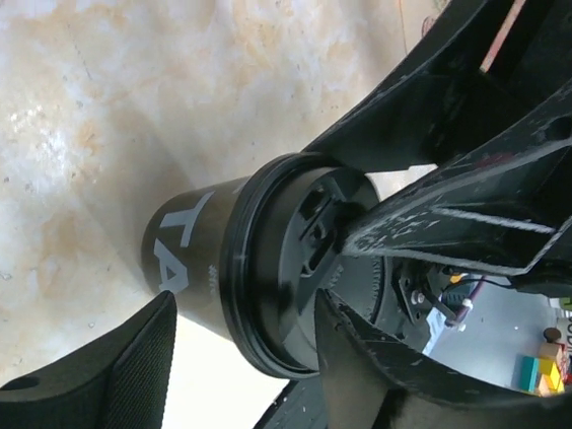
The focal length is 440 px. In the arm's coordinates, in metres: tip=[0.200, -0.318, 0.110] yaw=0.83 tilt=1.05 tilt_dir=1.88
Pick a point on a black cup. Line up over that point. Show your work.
Black cup: at (242, 237)
Spot straight below the gripper: (245, 300)
Gap right in the picture ≈ -0.004 m
Gap up in the picture ≈ 0.021 m
Picture right, in the arm's axes = (cos(yaw), sin(yaw)) = (cos(0.83), sin(0.83)) = (0.675, 0.738)
Picture up, in the arm's axes = (-sin(yaw), cos(yaw)) = (-0.738, 0.675)
Move = gap right × picture right + gap up × picture up = -0.004 × (0.675, 0.738) + 0.021 × (-0.738, 0.675) = (-0.018, 0.011) m
Goal = tip + move = (0.200, -0.318) + (-0.018, 0.011) = (0.182, -0.307) m
Length of the move = √((-0.018)² + 0.011²) = 0.021 m
Lined up already (within 0.02 m)? 0.021 ≥ 0.02, so no
